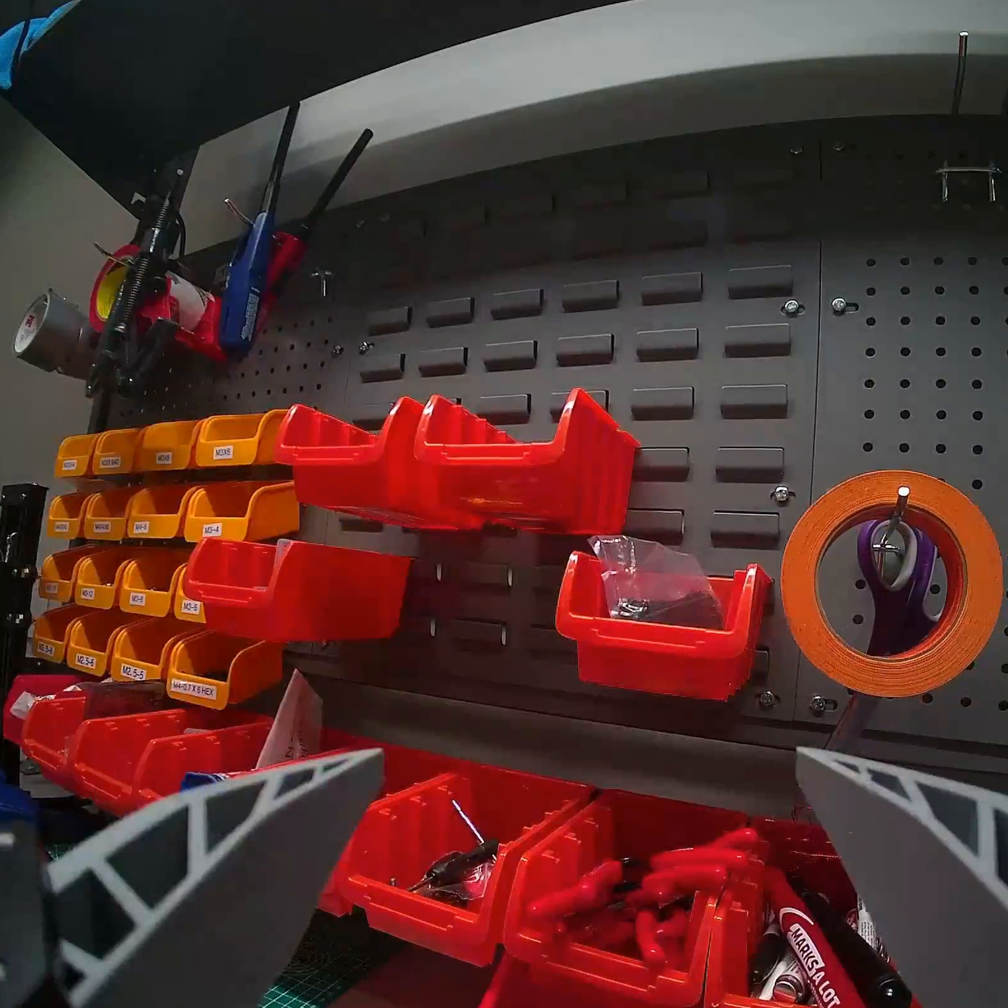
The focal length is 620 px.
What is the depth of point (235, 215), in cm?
89.5
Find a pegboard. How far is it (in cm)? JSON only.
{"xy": [638, 274], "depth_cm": 51.7}
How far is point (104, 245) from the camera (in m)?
1.056
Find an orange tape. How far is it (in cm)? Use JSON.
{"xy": [960, 533], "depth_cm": 29.9}
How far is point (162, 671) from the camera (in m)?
0.571
